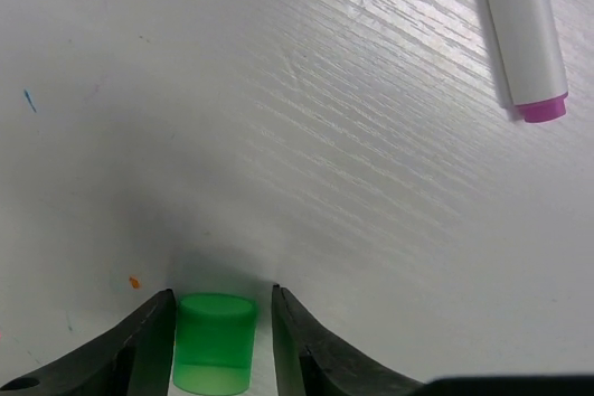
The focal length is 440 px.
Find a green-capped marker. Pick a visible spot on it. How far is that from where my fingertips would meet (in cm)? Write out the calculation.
Where the fingertips would meet: pixel (223, 298), depth ~ 14.9 cm
Green-capped marker: pixel (215, 322), depth ~ 14.0 cm
Ahead = object depth - fingertip depth = 14.0 - 14.9 = -0.9 cm
Right of the fingertips ~ -0.2 cm
Down from the fingertips ~ 0.6 cm
Straight-line distance = sqrt(ahead**2 + right**2 + down**2) = sqrt((-0.9)**2 + (-0.2)**2 + 0.6**2) = 1.1 cm
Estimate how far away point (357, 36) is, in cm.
12.3
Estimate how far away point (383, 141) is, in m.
0.133
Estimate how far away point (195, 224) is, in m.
0.143
